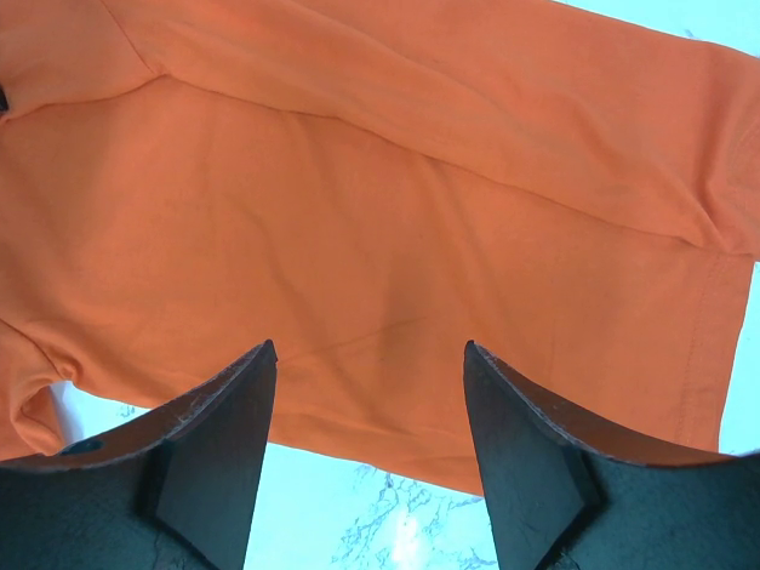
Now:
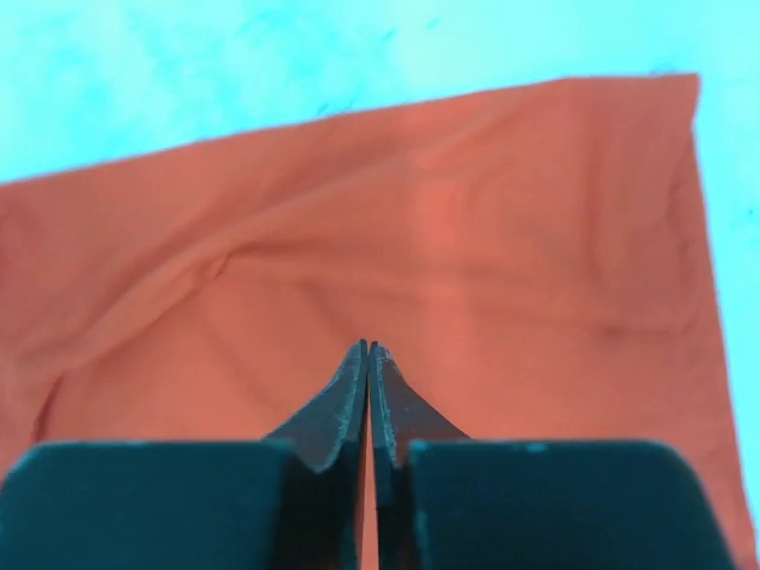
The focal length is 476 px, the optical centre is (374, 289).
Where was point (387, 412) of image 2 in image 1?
on the gripper
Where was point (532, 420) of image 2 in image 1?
[591, 309]
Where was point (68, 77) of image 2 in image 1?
out of view
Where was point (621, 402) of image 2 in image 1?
[665, 314]
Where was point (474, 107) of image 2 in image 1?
[618, 31]
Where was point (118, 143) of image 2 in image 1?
out of view
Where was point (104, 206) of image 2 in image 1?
out of view
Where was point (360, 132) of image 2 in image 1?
[515, 16]
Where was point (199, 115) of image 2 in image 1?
out of view
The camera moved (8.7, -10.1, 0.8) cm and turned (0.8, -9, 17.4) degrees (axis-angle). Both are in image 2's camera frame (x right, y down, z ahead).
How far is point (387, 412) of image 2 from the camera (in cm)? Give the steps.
In image 1: it moves with the camera, so can't triangulate
Depth by eye ≈ 9.1 cm
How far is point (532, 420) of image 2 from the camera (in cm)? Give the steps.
In image 1: (591, 309)
Lens distortion: small
Corrected for the turn = (591, 309) rotated by (-0.8, 9, -17.4) degrees = (685, 234)
Disparity in y = 234 − 420 = -186 px
Pixels from centre = 234 − 289 = -55 px
Depth = (focal length × move down − pixels from centre × move ahead) ÷ disparity = (476 × (-10.1) − (-55) × 0.8) ÷ (-186) = (-4807.6 − (-44)) ÷ (-186) = -4763.6 ÷ (-186) = 25.6 cm
